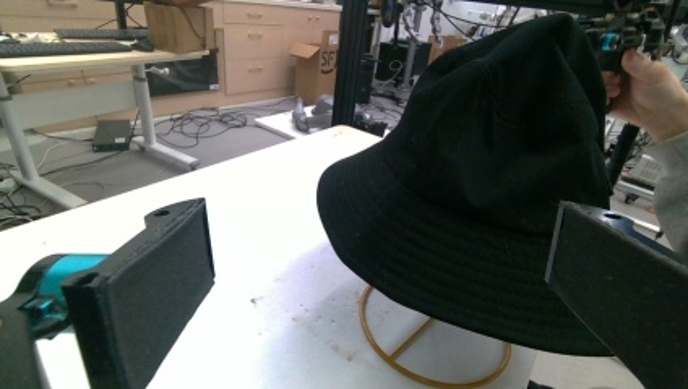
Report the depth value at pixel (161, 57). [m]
Its depth is about 1.442 m.
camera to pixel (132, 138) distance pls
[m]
Roughly 2.094 m.
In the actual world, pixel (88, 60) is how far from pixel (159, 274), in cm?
I get 153.0 cm.
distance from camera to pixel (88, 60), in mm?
About 1232 mm from the camera.
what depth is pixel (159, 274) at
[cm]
Estimated at 7.0 cm.
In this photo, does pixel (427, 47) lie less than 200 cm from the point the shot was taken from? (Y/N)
N
